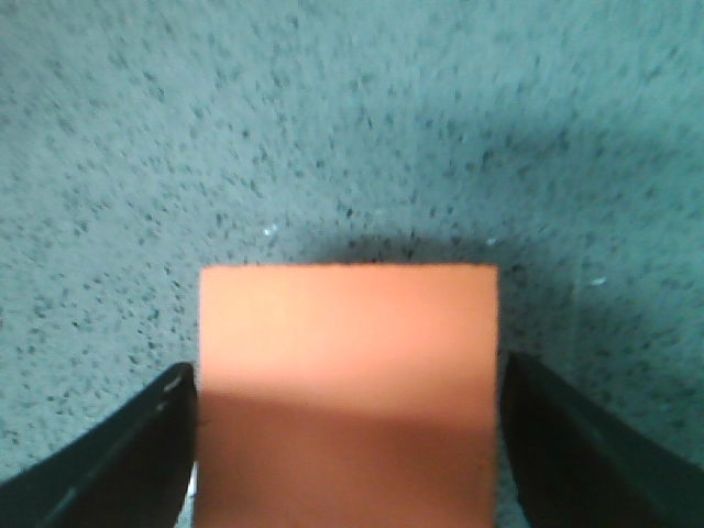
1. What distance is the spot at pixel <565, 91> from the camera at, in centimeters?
The depth is 17 centimeters.
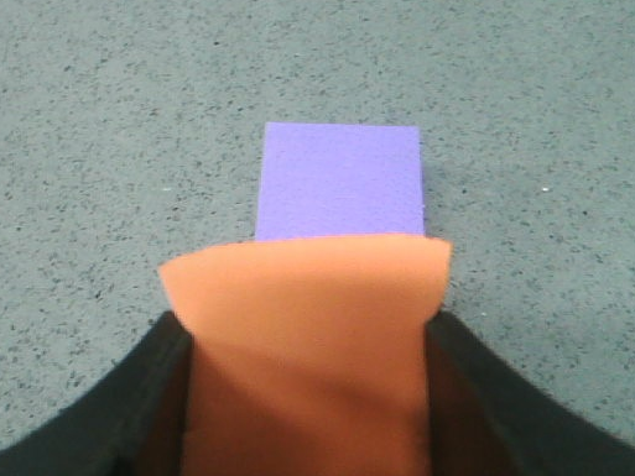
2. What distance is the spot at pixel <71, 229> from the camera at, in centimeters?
The depth is 28 centimeters.
